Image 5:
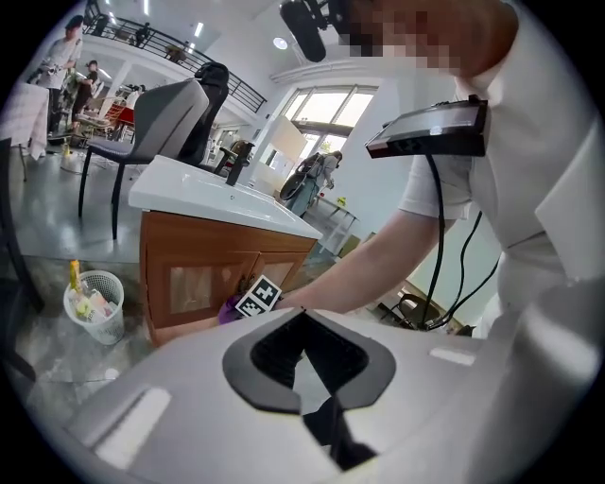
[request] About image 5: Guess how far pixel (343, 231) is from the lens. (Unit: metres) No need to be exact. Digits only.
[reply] 2.4
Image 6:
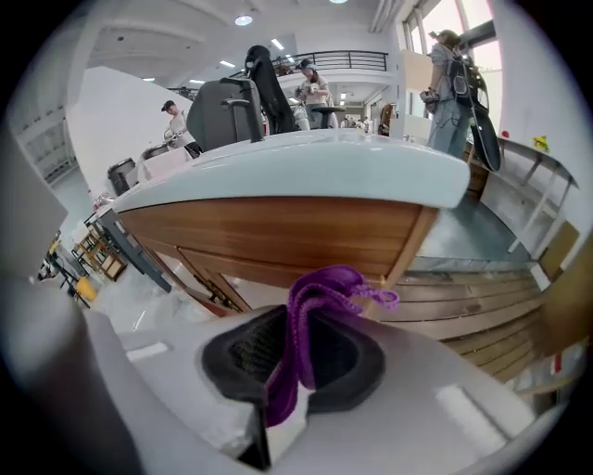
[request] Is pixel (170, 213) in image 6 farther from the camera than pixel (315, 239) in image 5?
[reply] no
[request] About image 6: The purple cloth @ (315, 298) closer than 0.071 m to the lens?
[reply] no
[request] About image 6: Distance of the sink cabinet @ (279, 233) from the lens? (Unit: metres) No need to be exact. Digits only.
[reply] 0.1
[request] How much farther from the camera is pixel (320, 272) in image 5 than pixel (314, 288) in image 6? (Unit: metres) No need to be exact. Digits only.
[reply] 1.7
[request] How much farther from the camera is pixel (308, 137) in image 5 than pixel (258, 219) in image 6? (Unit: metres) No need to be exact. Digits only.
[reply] 3.6
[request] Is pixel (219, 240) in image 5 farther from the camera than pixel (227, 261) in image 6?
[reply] yes
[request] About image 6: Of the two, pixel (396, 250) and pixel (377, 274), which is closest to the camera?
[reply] pixel (396, 250)
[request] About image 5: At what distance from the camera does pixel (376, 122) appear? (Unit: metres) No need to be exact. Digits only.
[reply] 2.4
